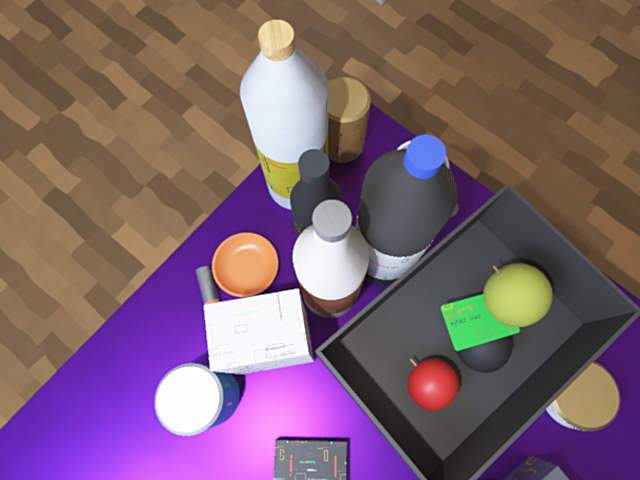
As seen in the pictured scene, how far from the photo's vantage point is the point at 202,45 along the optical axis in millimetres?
1539

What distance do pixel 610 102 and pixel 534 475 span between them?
1308 millimetres

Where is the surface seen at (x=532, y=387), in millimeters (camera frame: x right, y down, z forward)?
(253, 176, 573)

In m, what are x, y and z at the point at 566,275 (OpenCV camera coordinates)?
(0.304, 0.044, 0.593)

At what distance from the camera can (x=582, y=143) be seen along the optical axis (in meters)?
1.420

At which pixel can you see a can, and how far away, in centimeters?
(195, 399), 51.6 centimeters

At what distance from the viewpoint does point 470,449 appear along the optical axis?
0.553 m

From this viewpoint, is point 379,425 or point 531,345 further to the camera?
point 531,345

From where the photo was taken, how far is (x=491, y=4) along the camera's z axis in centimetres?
156.6

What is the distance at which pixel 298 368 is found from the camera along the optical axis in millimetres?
630

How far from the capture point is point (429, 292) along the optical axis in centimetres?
65.2

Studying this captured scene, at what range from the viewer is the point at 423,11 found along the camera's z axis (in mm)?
1563

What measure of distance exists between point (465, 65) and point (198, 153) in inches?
34.15

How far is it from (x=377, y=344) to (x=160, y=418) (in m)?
0.279

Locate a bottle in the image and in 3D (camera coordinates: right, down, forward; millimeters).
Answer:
[284,107], at (-33, -125, 454)

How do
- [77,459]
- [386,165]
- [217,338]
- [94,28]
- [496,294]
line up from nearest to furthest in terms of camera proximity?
[386,165], [217,338], [496,294], [77,459], [94,28]

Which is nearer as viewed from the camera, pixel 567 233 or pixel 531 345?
pixel 531 345

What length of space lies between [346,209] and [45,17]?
5.498ft

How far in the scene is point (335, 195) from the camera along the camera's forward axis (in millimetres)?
527
